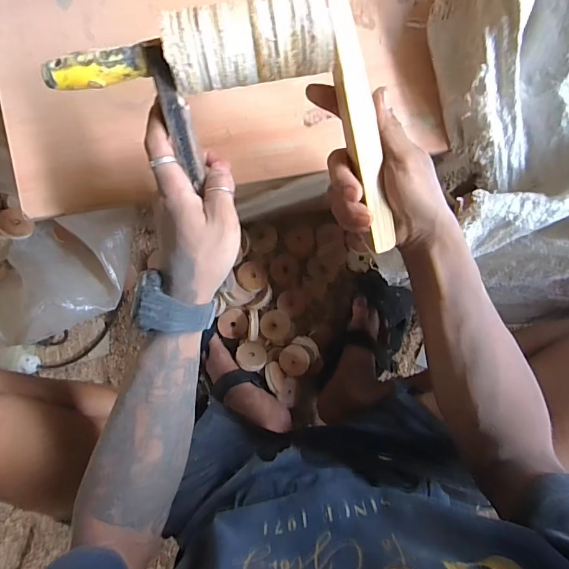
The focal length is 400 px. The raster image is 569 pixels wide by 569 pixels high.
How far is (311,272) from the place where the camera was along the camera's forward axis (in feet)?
2.30

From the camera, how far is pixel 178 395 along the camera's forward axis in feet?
1.07

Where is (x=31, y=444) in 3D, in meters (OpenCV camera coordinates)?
(-0.276, 0.175, 0.433)

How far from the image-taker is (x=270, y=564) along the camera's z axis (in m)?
0.29

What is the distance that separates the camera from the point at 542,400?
1.157 ft

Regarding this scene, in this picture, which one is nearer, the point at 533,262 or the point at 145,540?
the point at 145,540

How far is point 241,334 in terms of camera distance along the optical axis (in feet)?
2.27

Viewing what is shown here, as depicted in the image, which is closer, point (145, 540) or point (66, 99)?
point (145, 540)

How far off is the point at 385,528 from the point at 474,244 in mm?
266

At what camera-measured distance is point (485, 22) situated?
0.36 meters

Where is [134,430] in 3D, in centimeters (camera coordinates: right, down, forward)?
(-11.9, 11.5, 31.5)

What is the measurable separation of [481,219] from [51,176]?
0.41 meters

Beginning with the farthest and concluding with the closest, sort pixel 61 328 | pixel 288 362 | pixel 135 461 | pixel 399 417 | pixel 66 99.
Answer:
pixel 288 362, pixel 61 328, pixel 399 417, pixel 66 99, pixel 135 461

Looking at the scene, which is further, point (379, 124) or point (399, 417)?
point (399, 417)

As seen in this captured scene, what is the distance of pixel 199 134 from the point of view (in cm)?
38.6

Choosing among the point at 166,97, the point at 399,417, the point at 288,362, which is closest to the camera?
the point at 166,97

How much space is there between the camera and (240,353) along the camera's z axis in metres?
0.68

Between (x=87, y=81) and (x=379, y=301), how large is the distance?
54.2cm

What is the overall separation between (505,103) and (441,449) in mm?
370

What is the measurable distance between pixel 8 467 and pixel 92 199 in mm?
291

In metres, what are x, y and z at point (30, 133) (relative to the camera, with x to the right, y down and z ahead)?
(-0.244, -0.145, 0.380)

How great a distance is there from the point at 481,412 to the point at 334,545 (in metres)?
0.16

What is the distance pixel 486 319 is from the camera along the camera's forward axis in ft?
1.14
